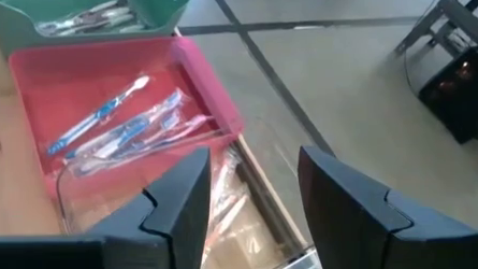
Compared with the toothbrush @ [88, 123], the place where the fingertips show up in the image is lower.
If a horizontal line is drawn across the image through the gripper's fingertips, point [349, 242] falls below it.
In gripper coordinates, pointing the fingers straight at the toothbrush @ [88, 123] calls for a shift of 19.4 centimetres left and 12.6 centimetres down.
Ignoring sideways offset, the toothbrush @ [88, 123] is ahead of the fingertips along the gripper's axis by 32.0 centimetres.
